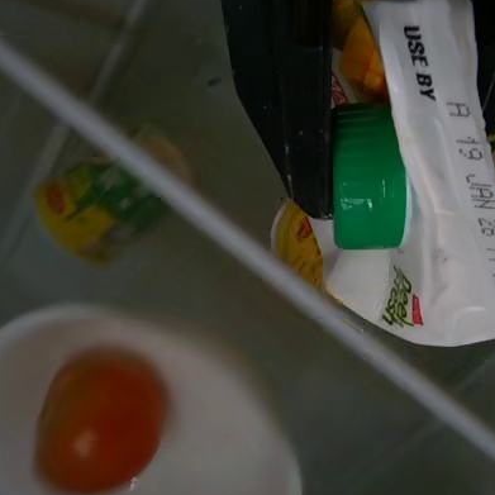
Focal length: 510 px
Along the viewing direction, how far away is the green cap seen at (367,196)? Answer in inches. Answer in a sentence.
Seen from the camera, the green cap seen at (367,196) lies at a depth of 3.3 inches.
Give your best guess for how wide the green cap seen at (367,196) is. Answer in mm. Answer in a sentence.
For the green cap seen at (367,196), the width is 12 millimetres.
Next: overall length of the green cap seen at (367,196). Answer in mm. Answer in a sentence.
The maximum extent of the green cap seen at (367,196) is roughly 24 millimetres.
